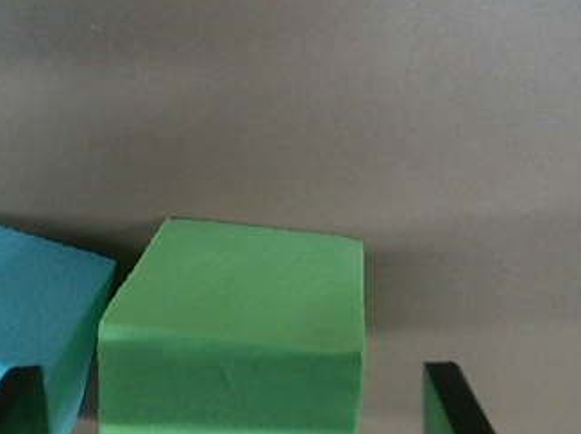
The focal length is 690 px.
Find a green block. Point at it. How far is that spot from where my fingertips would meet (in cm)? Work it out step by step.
Where the fingertips would meet: pixel (235, 377), depth ≈ 16.4 cm
Green block: pixel (227, 400), depth ≈ 15.2 cm
Ahead = object depth − fingertip depth = 15.2 − 16.4 = -1.2 cm
Right of the fingertips ≈ -0.1 cm
Down from the fingertips ≈ 0.1 cm
Distance = √(ahead² + right² + down²) = √((-1.2)² + (-0.1)² + 0.1²) = 1.2 cm
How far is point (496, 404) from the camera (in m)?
0.219
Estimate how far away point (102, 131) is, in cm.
20.1
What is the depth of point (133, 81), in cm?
19.7
